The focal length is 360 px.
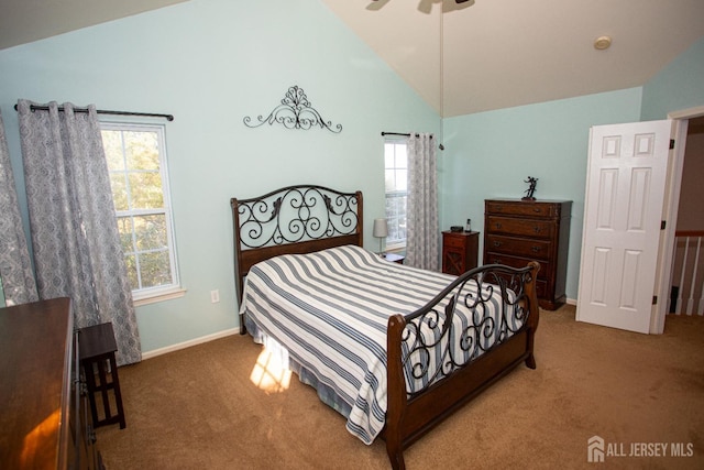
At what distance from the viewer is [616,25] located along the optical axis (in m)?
3.00

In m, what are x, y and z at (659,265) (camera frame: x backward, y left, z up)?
(-3.26, -2.76, -0.28)

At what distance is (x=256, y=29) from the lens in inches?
132

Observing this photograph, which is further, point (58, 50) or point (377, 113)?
point (377, 113)

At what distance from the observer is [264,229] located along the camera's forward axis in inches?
142

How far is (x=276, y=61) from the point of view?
11.5 ft

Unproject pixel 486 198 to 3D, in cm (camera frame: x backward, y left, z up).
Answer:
(-483, -179, 48)

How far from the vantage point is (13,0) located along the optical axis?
6.24 feet

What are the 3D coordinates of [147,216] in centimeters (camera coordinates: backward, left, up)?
(-307, 173, 16)

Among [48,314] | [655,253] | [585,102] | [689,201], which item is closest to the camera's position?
[48,314]

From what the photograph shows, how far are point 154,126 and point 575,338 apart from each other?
4111mm

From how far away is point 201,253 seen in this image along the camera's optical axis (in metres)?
3.28

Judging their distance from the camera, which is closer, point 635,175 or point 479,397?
point 479,397

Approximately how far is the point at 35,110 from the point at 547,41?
4168 mm

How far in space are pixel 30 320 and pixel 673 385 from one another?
3865 mm

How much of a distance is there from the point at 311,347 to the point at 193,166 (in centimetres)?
188

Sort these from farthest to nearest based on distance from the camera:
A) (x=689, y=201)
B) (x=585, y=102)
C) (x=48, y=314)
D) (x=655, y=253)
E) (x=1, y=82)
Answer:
(x=689, y=201)
(x=585, y=102)
(x=655, y=253)
(x=1, y=82)
(x=48, y=314)

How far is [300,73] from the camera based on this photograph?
3662mm

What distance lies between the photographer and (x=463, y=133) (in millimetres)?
4945

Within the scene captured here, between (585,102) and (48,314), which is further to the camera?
(585,102)

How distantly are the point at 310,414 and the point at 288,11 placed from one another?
3.54 m

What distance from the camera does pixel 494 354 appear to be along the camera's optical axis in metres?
2.47

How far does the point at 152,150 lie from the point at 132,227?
0.67 meters
